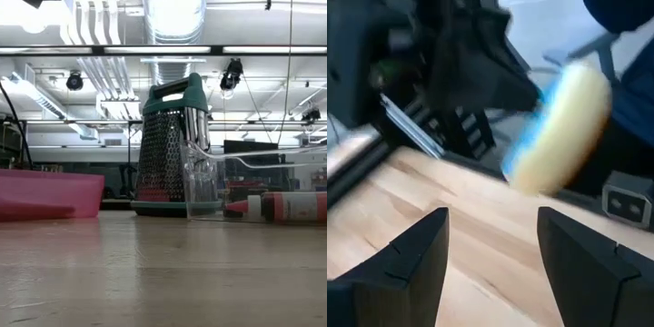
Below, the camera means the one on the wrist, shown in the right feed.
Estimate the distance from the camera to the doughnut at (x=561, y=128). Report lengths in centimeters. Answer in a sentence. In camera coordinates, the doughnut at (x=561, y=128) has a depth of 14.2 centimetres.
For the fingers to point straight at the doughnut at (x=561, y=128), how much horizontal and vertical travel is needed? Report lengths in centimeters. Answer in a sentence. To center the doughnut at (x=561, y=128) on the tool axis, the gripper moves 3.5 centimetres right and 2.4 centimetres up.
